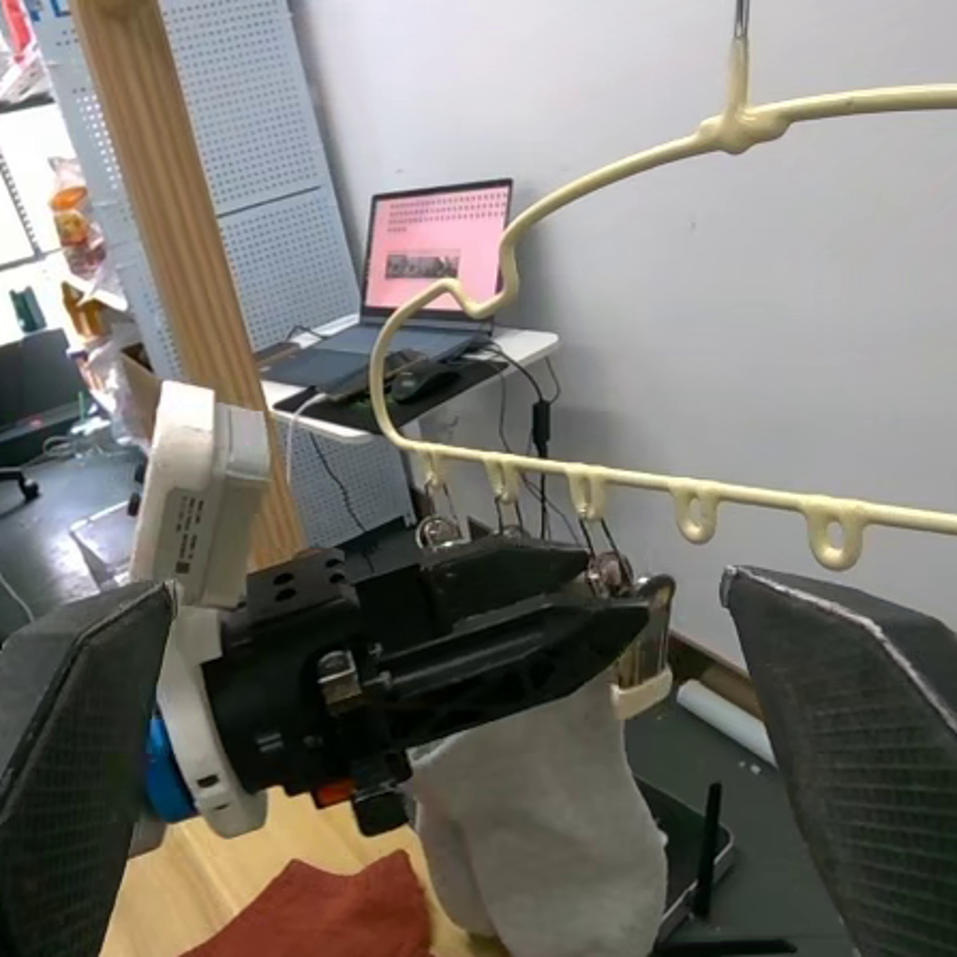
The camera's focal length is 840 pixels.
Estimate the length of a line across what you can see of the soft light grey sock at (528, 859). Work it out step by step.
True size: about 9.8 cm
Edges: (437, 889), (651, 820)
Apparent size = sqrt((651 - 437)^2 + (889 - 820)^2) = 225 px
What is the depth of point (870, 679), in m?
0.076
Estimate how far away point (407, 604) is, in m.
0.248
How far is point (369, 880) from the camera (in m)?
0.410
